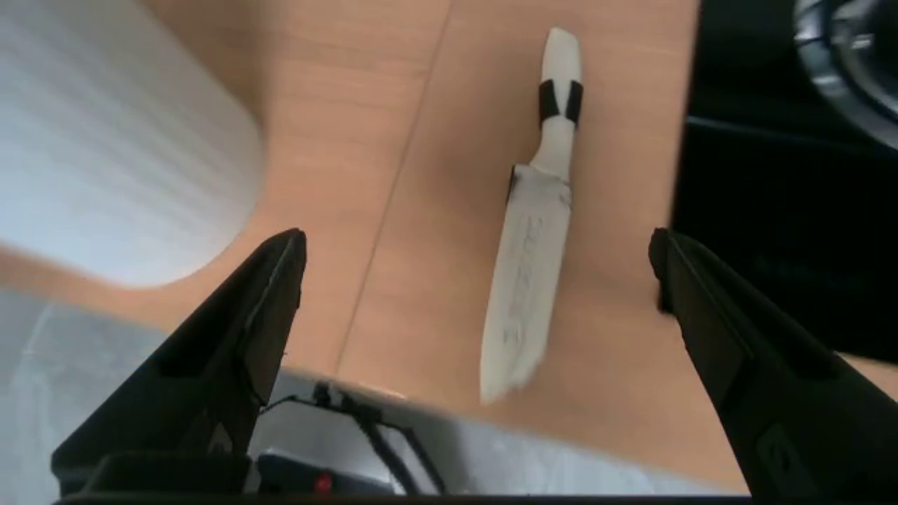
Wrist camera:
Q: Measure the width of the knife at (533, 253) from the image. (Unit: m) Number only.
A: 0.044
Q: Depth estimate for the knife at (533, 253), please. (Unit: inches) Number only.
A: 12.0
